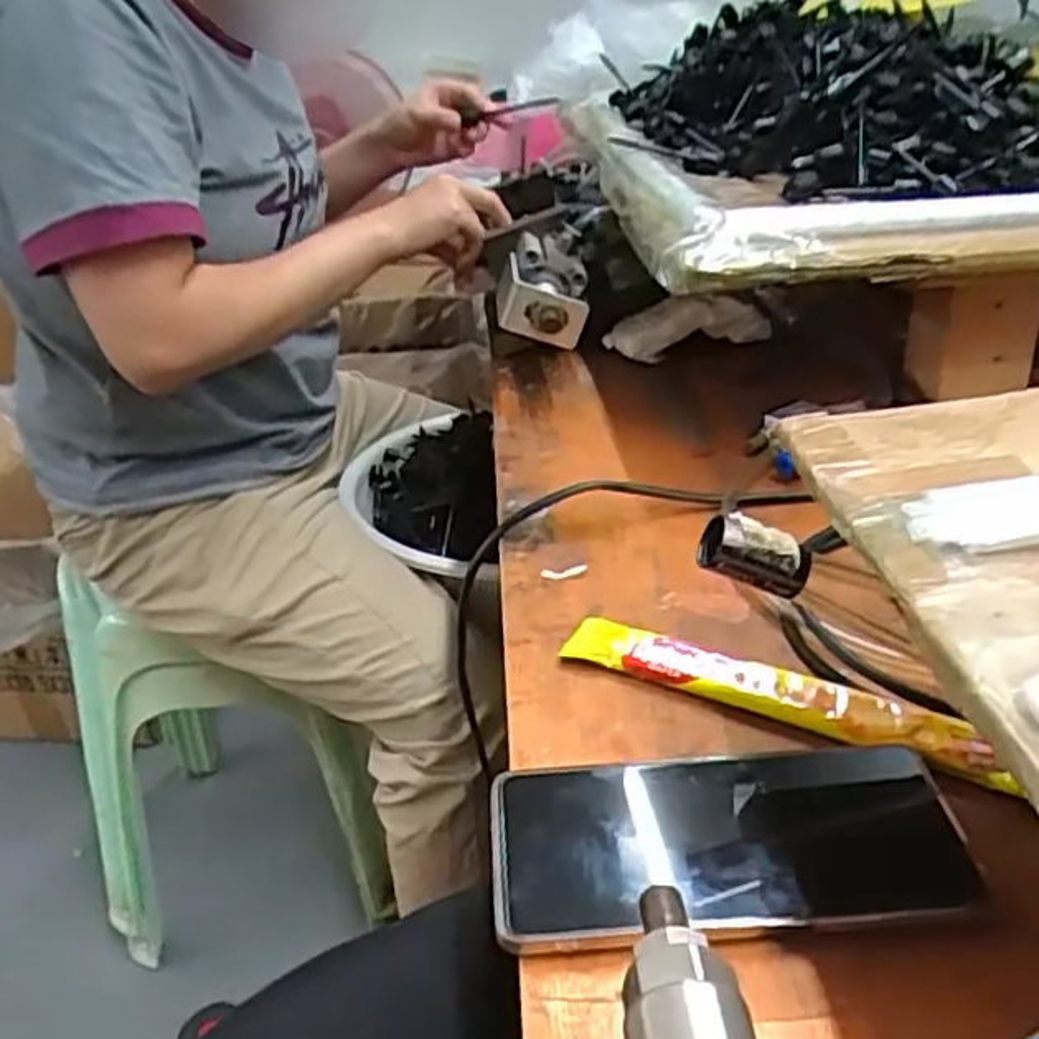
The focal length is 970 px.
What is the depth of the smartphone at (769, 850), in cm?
34.6
